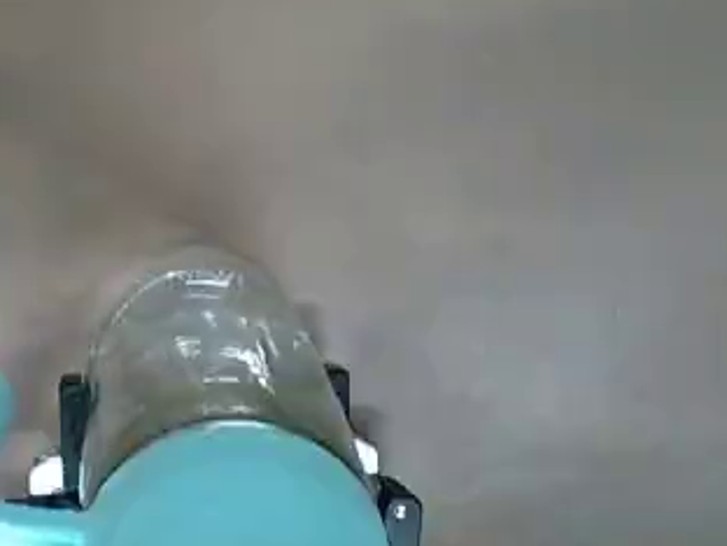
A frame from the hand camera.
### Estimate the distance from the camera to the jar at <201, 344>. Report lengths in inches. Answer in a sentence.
That's 8.8 inches.

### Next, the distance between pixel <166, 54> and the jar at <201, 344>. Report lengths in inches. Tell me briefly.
roughly 5.0 inches

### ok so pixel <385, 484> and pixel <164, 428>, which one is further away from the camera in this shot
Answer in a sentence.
Pixel <385, 484> is the more distant one.

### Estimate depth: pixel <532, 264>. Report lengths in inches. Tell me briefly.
About 13.5 inches from the camera.

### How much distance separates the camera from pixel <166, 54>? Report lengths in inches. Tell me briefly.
12.1 inches from the camera.

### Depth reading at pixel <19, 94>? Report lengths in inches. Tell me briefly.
About 11.9 inches.

